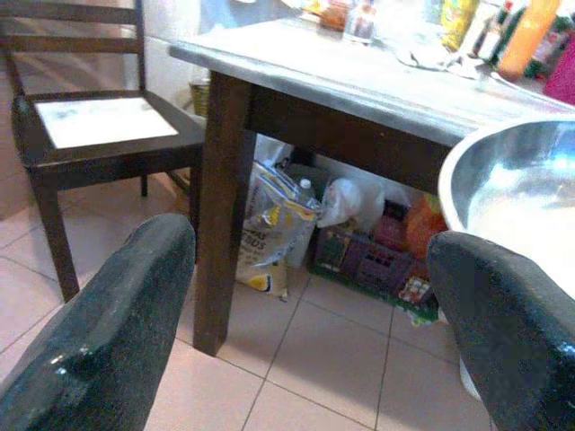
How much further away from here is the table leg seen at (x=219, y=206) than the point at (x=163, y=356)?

The table leg seen at (x=219, y=206) is 542 mm farther back.

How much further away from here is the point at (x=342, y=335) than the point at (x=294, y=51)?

The point at (x=342, y=335) is 463 mm farther back.

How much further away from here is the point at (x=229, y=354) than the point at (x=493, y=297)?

The point at (x=229, y=354) is 829 mm farther back.

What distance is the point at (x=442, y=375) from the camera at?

969 mm.

